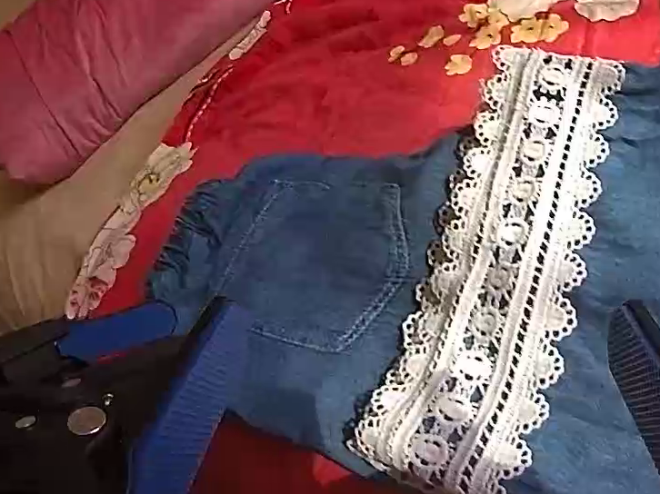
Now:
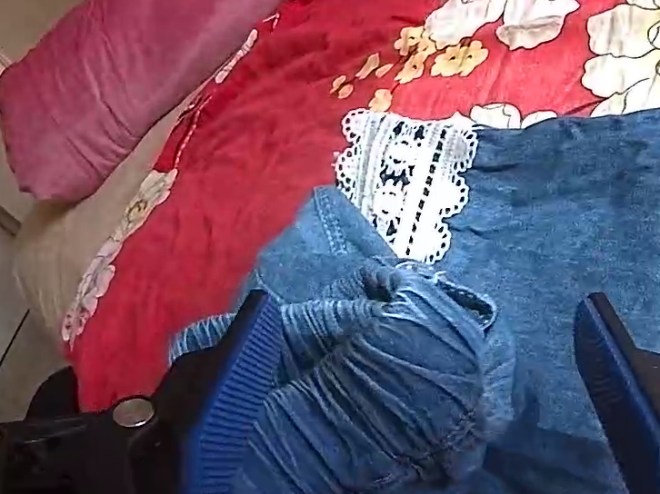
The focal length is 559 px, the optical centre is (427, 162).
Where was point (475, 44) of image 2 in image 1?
[554, 17]
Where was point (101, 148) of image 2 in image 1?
[84, 127]
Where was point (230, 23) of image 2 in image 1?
[231, 7]
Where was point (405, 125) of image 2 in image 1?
[553, 58]
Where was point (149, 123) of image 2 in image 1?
[139, 103]
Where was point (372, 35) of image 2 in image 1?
[431, 9]
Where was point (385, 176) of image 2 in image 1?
[539, 94]
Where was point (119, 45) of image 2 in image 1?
[114, 20]
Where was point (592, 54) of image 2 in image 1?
out of view
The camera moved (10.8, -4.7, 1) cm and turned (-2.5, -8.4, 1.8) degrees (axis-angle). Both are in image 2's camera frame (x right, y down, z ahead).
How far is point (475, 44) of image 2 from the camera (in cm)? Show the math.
Match in image 1: (554, 17)
Lens distortion: too large to triangulate
Depth ≈ 34.0 cm
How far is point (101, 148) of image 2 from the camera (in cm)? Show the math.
Match in image 1: (84, 127)
Lens distortion: too large to triangulate
Depth ≈ 73.9 cm
